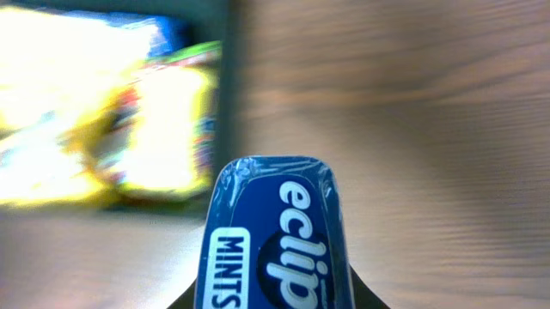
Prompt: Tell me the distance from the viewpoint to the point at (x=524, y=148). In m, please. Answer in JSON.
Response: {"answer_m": 0.236}

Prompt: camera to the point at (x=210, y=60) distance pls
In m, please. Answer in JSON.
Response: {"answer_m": 0.227}

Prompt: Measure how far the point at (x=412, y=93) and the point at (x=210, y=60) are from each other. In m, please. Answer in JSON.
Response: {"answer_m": 0.181}

